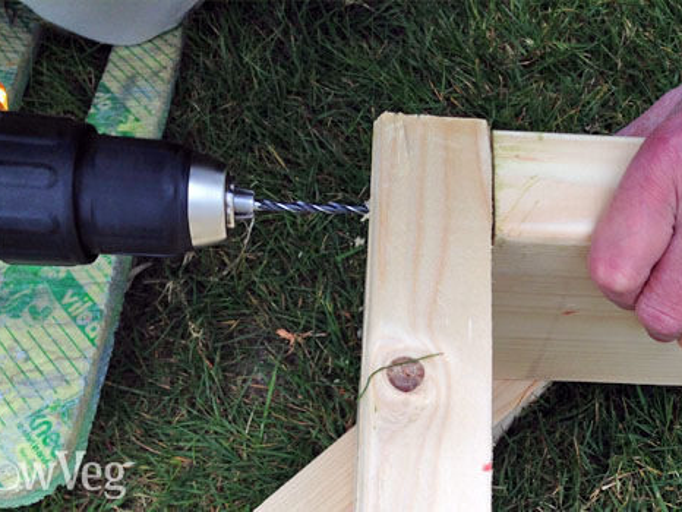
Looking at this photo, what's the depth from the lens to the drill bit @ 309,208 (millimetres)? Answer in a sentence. Relative to the camera, the drill bit @ 309,208 sits at a depth of 481 mm.
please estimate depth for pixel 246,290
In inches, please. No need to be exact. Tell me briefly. Measured from the camera, pixel 246,290 is 27 in away.
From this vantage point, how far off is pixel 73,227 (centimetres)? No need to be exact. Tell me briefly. The depth of pixel 73,227 is 43 cm.
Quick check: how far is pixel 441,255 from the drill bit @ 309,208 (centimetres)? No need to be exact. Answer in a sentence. Going straight from pixel 441,255 to the drill bit @ 309,208 covers 10 cm.
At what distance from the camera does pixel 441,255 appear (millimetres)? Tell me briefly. Looking through the camera, pixel 441,255 is about 398 mm away.
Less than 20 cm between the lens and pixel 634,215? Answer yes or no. No.
